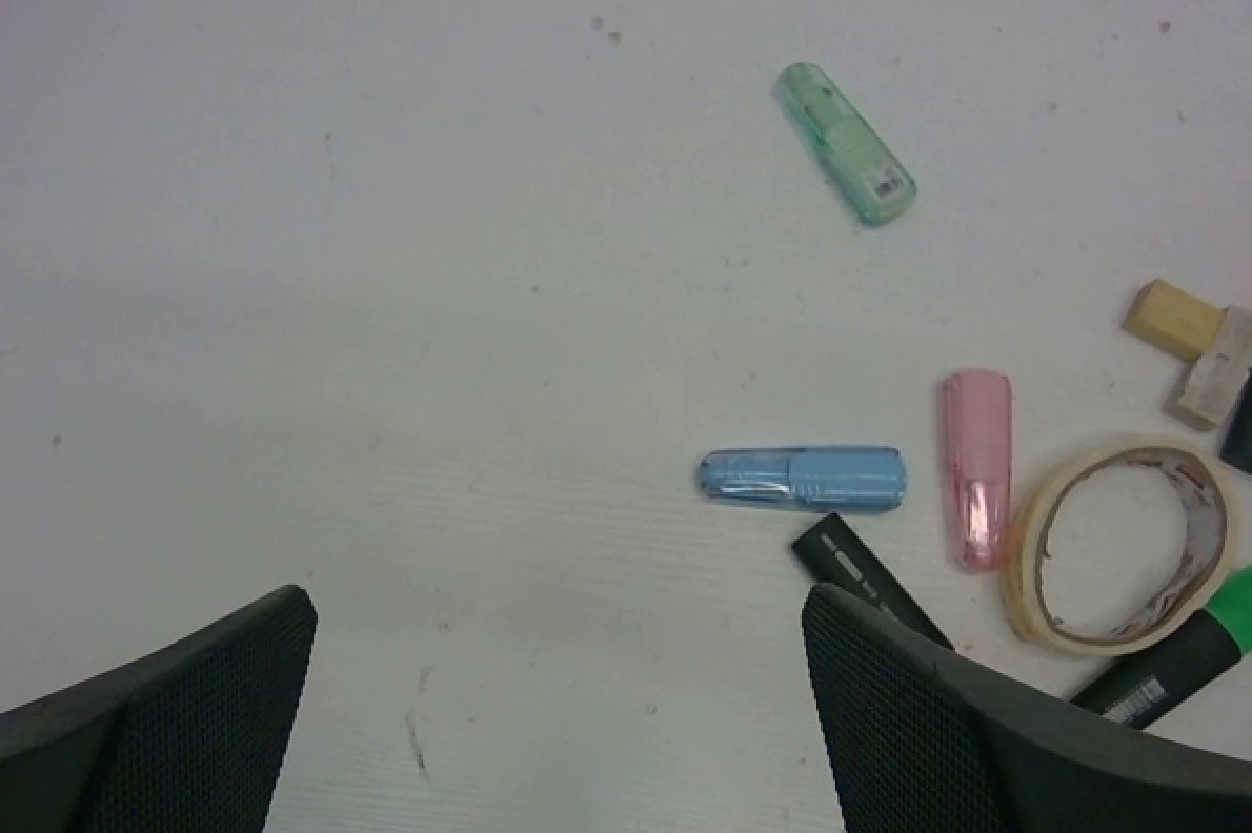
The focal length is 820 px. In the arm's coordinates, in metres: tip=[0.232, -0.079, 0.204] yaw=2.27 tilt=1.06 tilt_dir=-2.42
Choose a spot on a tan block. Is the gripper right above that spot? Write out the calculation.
Tan block: at (1166, 316)
Spot straight below the gripper: (583, 670)
Gap right in the picture ≈ 0.250 m
Gap up in the picture ≈ 0.149 m
Picture right, in the arm's axes = (cos(yaw), sin(yaw)) = (cos(2.27), sin(2.27)) = (-0.644, 0.765)
Picture up, in the arm's axes = (-sin(yaw), cos(yaw)) = (-0.765, -0.644)
Move = gap right × picture right + gap up × picture up = 0.250 × (-0.644, 0.765) + 0.149 × (-0.765, -0.644) = (-0.275, 0.095) m
Goal = tip + move = (0.232, -0.079) + (-0.275, 0.095) = (-0.043, 0.016) m
Length of the move = √((-0.275)² + 0.095²) = 0.291 m
Lined up (within 0.02 m)? 0.291 ≥ 0.02, so no
